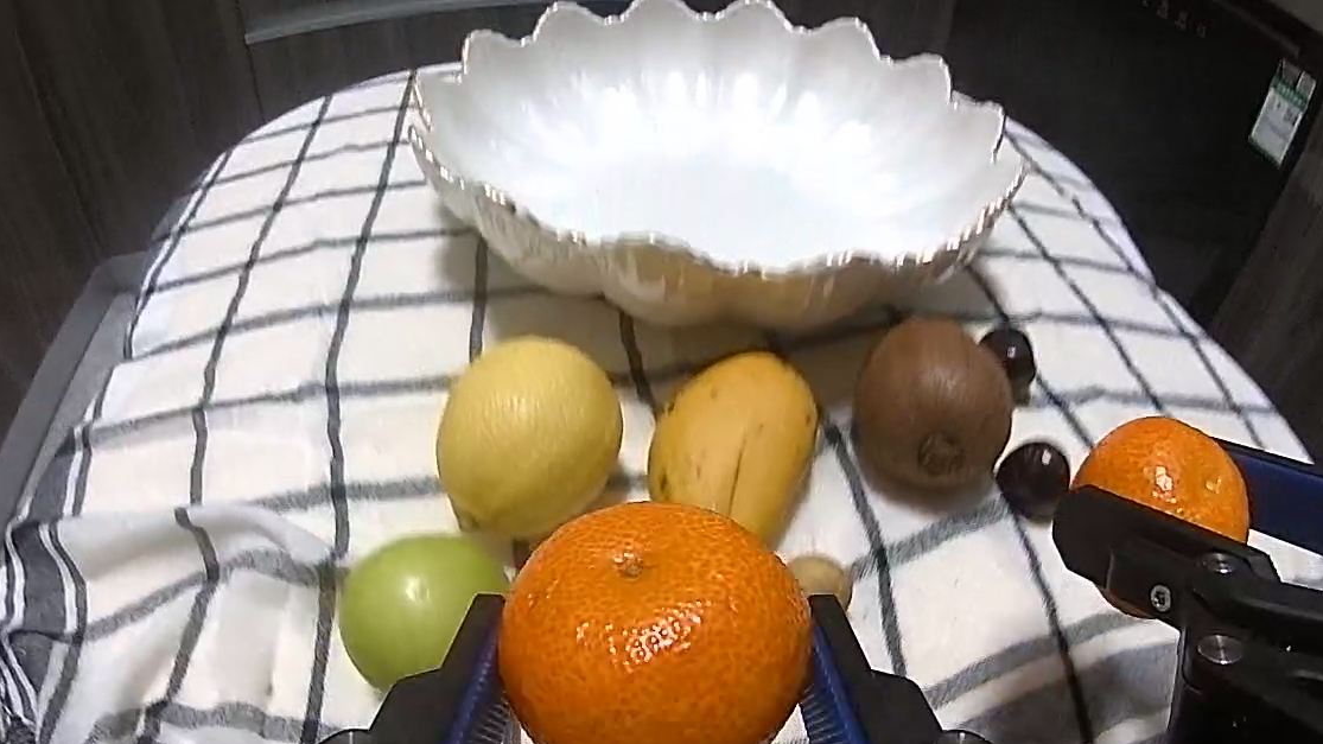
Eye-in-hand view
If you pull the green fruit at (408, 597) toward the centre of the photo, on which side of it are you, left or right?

right

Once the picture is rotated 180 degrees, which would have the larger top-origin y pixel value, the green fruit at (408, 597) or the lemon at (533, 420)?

the lemon

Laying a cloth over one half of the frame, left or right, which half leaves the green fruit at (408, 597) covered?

left

